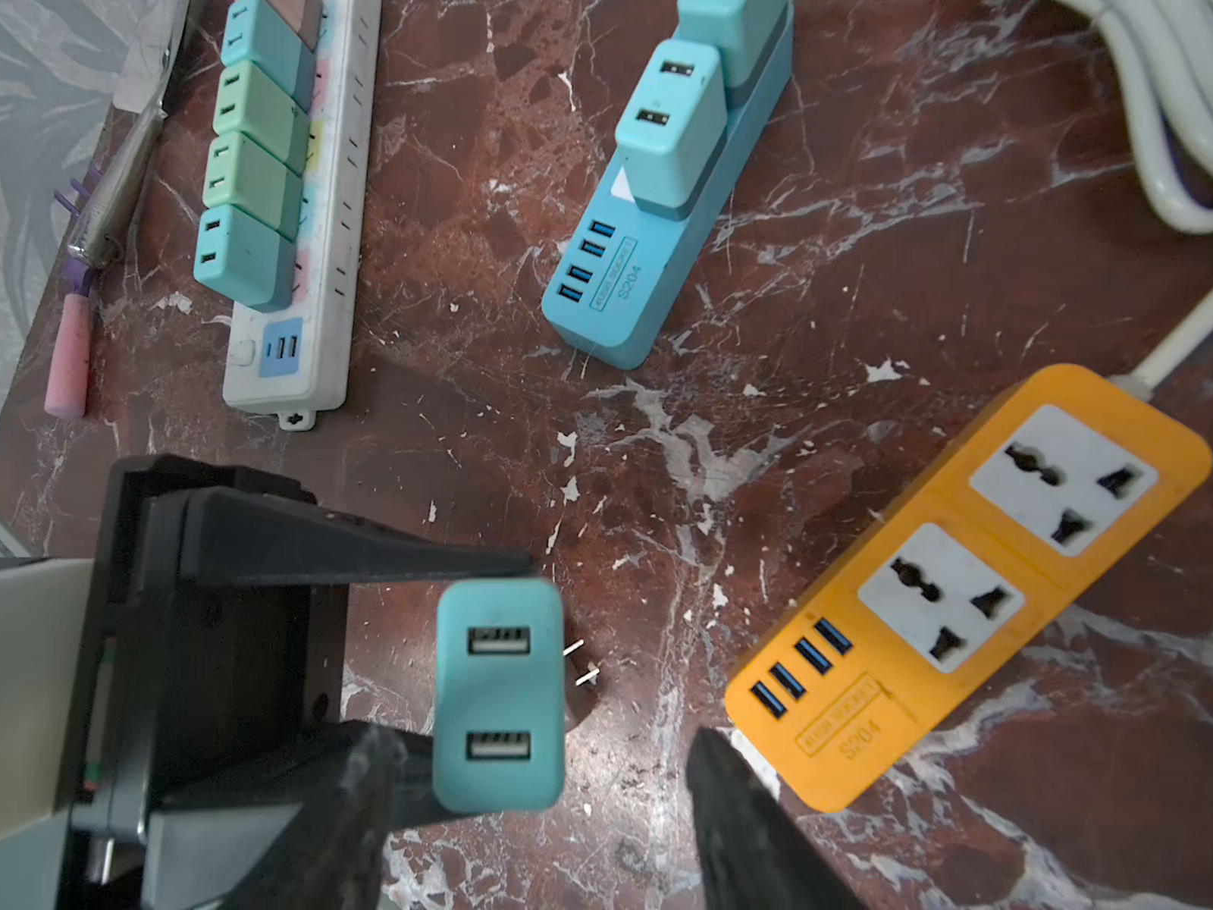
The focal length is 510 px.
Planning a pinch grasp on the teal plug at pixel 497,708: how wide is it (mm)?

25

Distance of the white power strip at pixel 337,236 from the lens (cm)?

32.2

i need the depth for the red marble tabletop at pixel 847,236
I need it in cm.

22.6

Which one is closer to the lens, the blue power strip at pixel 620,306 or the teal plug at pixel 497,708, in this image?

teal plug

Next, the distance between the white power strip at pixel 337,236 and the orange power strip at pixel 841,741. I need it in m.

0.350

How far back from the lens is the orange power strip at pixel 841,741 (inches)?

6.9

